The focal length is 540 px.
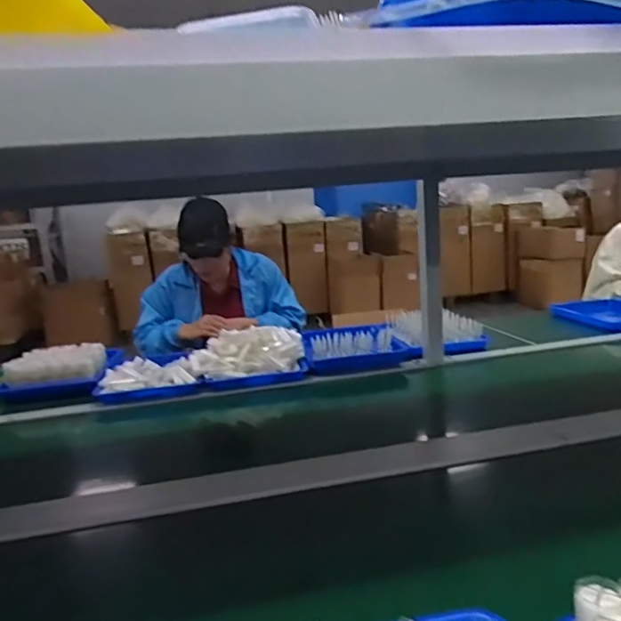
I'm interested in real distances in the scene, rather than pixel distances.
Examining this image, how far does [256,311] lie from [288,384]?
0.502 m

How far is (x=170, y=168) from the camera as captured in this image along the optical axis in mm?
1327

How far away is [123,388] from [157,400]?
0.262ft

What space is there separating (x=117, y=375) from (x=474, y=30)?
1154 mm

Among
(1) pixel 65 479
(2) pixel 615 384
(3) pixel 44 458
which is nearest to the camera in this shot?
(3) pixel 44 458

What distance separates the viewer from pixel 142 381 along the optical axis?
1248 millimetres

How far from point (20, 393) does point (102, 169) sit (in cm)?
52.8

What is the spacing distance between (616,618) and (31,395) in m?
1.158

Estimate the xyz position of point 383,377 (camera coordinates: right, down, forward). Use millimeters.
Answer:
(177, 164, 1322)

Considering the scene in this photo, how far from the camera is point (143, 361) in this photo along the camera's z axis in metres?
1.352

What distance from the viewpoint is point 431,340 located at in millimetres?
1306

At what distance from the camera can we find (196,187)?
1413 millimetres

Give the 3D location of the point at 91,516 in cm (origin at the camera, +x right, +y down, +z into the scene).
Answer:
(-30.6, 28.7, 75.5)

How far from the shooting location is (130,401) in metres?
1.208

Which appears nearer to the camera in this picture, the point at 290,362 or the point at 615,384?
the point at 290,362

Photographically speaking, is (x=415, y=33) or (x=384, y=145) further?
(x=384, y=145)

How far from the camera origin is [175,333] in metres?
1.621

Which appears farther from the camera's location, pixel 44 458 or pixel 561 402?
pixel 561 402

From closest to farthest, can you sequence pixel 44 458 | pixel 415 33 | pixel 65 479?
pixel 415 33 < pixel 44 458 < pixel 65 479

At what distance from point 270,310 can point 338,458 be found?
882 millimetres

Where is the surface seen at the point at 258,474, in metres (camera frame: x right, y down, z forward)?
(-0.084, 0.266, 0.877)

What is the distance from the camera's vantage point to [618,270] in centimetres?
191.0

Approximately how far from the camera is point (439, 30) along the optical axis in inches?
13.22
